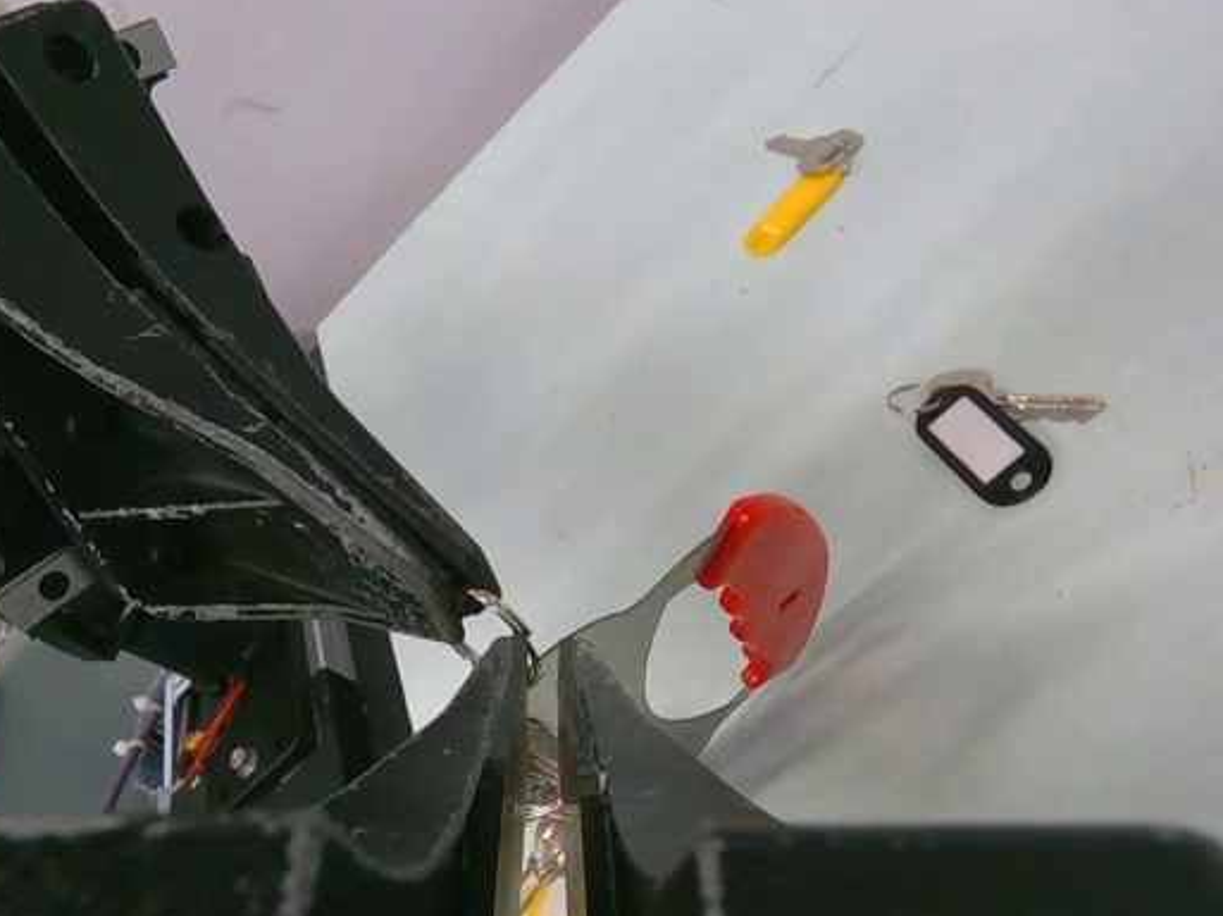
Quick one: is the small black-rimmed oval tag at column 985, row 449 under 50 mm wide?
yes

